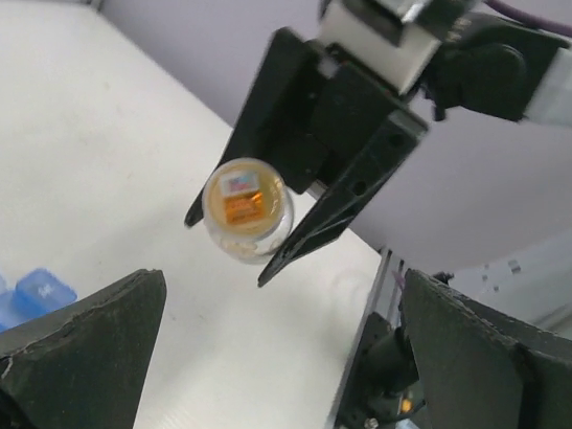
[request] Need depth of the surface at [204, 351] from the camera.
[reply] 384 millimetres.
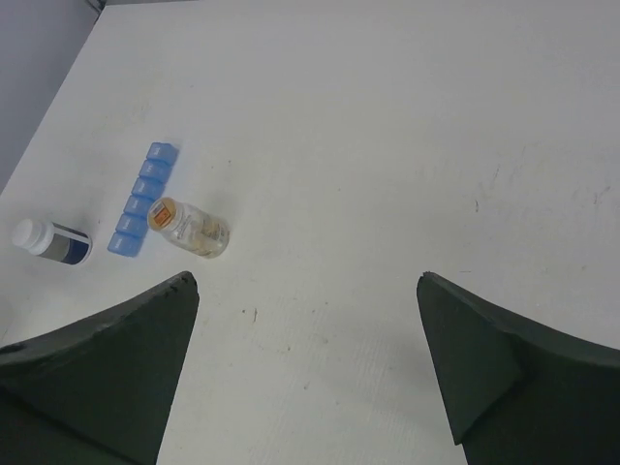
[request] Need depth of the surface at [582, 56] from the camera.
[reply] 387 millimetres.
